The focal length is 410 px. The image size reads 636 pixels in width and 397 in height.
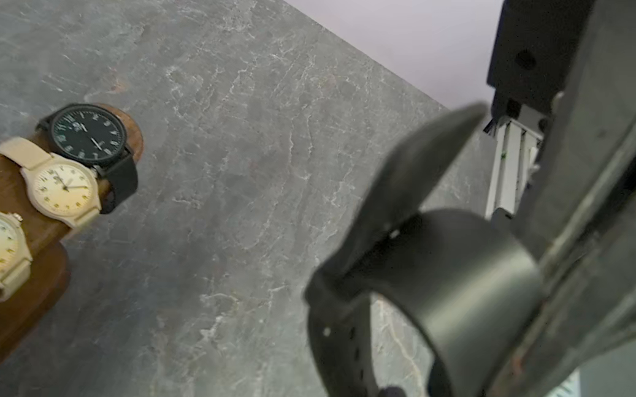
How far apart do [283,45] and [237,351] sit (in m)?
0.382

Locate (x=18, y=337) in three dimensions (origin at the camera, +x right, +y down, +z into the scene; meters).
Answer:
(-0.176, 0.077, 0.269)

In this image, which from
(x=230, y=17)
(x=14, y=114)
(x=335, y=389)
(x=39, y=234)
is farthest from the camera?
(x=230, y=17)

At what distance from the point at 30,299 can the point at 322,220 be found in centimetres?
22.6

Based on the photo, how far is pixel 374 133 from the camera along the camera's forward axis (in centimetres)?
50.9

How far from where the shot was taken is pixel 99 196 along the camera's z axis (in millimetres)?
261

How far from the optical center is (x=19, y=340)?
10.73 inches

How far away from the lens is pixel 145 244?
333mm

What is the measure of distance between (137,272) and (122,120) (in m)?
0.107

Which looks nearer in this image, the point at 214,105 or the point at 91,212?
the point at 91,212

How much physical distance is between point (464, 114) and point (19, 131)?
0.393m

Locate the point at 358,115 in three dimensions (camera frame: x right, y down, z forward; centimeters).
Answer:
(5.5, -10.0, 52.0)

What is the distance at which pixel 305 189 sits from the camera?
420 mm

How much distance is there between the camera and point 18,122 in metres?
0.359

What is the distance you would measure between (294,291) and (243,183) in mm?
111

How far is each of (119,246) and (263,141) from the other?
0.170m

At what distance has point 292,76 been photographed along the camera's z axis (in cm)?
52.0

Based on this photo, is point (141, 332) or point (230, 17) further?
point (230, 17)

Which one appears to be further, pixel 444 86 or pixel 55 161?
pixel 444 86

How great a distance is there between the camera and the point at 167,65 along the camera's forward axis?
45.5 centimetres

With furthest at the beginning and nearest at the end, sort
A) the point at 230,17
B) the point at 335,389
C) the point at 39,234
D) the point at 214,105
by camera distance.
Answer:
the point at 230,17
the point at 214,105
the point at 39,234
the point at 335,389

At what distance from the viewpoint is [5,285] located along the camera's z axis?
0.715ft

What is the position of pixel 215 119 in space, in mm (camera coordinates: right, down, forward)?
(-102, -77, 434)
